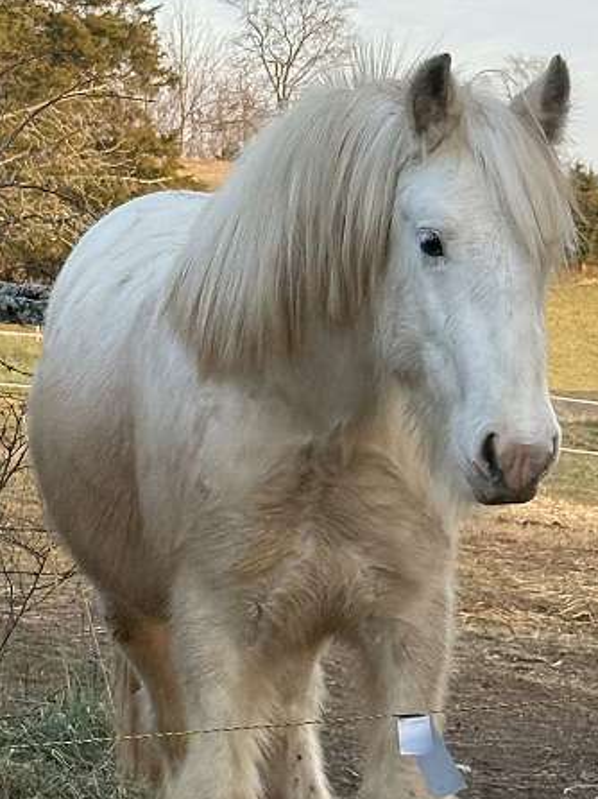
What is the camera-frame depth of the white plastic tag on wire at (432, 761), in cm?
380.5
